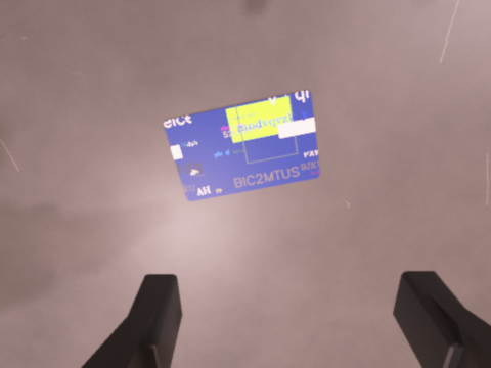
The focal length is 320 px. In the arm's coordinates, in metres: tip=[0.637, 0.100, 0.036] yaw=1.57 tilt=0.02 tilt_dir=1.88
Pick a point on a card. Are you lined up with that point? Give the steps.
Card: pixel (246, 146)
Where the gripper would land: (261, 159)
Offset right in the picture ≈ -0.009 m
Offset up in the picture ≈ 0.008 m
Picture right, in the arm's axes = (cos(yaw), sin(yaw)) = (cos(1.57), sin(1.57)) = (0.001, 1.000)
Picture up, in the arm's axes = (-sin(yaw), cos(yaw)) = (-1.000, 0.001)
Move = offset right · picture right + offset up · picture up = -0.009 · (0.001, 1.000) + 0.008 · (-1.000, 0.001) = (-0.008, -0.009) m
Goal = tip + move = (0.637, 0.100) + (-0.008, -0.009) = (0.629, 0.091) m
Distance to move = √((-0.008)² + (-0.009)²) = 0.012 m
Lined up (within 0.02 m)? 0.012 < 0.02, so yes
